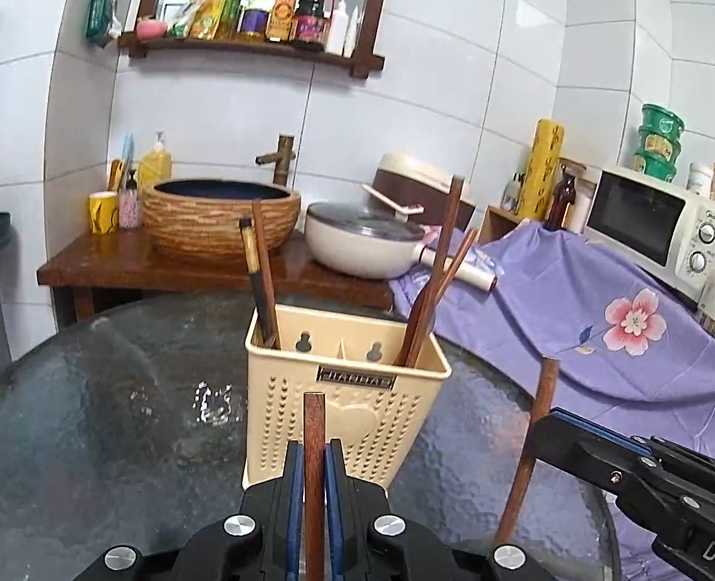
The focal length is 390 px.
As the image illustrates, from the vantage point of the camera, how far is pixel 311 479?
0.11 metres

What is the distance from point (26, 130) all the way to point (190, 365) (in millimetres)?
667

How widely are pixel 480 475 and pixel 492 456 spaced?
0.04 metres

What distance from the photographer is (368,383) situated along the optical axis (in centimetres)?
25.3

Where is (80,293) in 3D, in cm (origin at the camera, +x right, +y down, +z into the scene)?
(-58.8, -1.7, 67.8)

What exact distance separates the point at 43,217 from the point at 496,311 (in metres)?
1.03

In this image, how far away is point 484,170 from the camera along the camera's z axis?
1.29 metres

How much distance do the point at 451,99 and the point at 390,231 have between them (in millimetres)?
672

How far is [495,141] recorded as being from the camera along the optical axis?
1.26m

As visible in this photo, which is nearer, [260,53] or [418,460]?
[418,460]

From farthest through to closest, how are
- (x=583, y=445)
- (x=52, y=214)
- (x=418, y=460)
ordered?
(x=52, y=214)
(x=418, y=460)
(x=583, y=445)

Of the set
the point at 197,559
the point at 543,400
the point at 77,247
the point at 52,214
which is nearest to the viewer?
the point at 197,559

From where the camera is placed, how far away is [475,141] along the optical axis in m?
1.24

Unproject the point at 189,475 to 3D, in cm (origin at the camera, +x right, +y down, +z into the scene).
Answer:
(-15.1, 16.4, 29.6)

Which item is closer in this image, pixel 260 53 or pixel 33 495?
pixel 33 495

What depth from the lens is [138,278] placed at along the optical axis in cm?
69.0

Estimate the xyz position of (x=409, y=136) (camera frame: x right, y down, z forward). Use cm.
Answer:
(17.4, -50.3, 118.5)

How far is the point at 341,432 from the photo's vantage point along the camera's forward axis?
270mm

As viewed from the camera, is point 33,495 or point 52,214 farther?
point 52,214

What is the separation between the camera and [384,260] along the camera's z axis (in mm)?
833

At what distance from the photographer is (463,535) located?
0.980 ft

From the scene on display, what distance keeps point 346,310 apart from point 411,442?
440mm

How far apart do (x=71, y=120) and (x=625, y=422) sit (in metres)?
1.38
